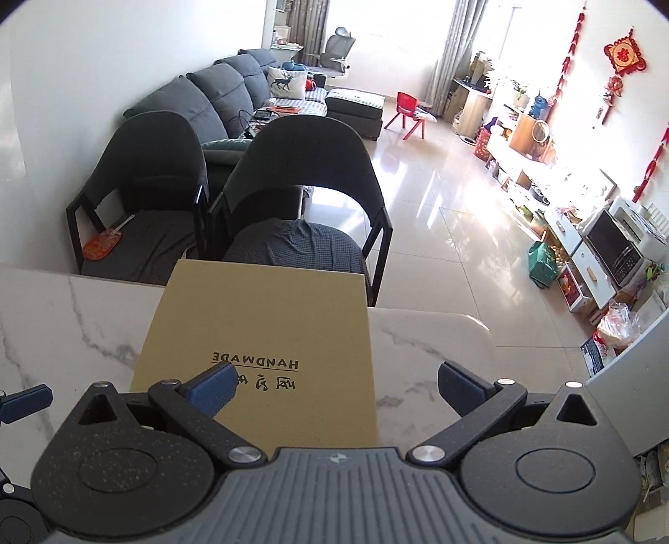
- Estimate the real-world distance between the tan box seen at [268, 335] and the dark chair seen at [301, 168].
- 2.5 feet
- I need the actual distance from point [566, 367] to point [453, 102], not the on-screen one.
- 12.7 feet
- Please give distance of point [361, 32] from point [490, 311].
- 12.6 feet
- I'd like the distance from the camera to the tan box seen at [268, 335].
- 1.0 feet
- Would the dark chair seen at [301, 168] be more than 7 feet from the camera in this shot? (yes/no)
- no
- What's the range from the camera to point [370, 387]?
- 1.0 feet
- Point [556, 102] is how far from the camera?
- 6.6 feet
- Which is nearer to us in this shot, point [361, 32] or point [566, 367]?
- point [566, 367]
